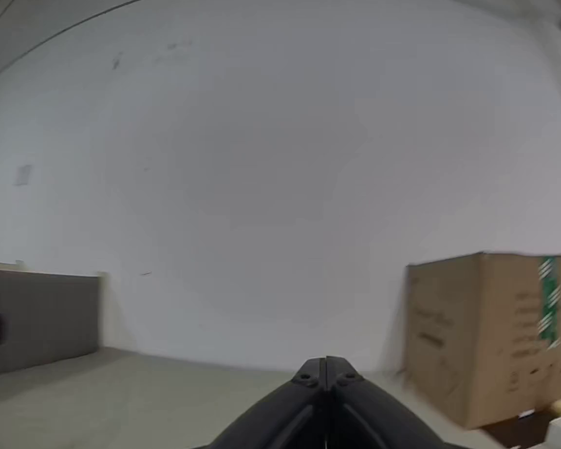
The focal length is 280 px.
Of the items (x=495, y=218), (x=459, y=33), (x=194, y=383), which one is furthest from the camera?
(x=459, y=33)

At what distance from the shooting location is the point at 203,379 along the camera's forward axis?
1.018 m

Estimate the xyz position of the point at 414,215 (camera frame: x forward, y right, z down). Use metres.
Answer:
(1.229, 0.642, -0.049)

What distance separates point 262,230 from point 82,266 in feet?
3.410

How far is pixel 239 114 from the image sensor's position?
1.422 metres

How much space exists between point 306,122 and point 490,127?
1147 mm

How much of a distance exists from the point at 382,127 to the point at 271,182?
65.5 centimetres

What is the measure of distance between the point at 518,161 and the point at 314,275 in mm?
1452

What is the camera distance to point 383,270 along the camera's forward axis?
118.4 centimetres

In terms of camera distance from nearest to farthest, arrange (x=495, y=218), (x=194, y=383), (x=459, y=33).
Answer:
(x=194, y=383) → (x=495, y=218) → (x=459, y=33)

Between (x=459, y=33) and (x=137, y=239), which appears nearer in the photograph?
(x=137, y=239)

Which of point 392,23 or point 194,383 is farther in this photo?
point 392,23

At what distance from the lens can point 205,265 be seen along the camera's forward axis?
4.075 feet

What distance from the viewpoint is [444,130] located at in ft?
4.340

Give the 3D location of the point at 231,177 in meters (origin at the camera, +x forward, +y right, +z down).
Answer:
(1.335, -0.244, -0.227)

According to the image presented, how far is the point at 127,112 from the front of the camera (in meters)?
1.499

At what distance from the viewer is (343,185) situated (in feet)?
4.225

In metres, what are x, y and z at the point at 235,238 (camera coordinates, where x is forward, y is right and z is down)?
(1.262, -0.208, 0.064)

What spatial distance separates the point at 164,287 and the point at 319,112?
1172 millimetres

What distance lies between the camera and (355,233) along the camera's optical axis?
1.231 m

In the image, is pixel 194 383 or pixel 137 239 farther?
pixel 137 239

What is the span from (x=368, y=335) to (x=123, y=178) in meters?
1.495

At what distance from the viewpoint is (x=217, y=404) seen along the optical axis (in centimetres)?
77.6
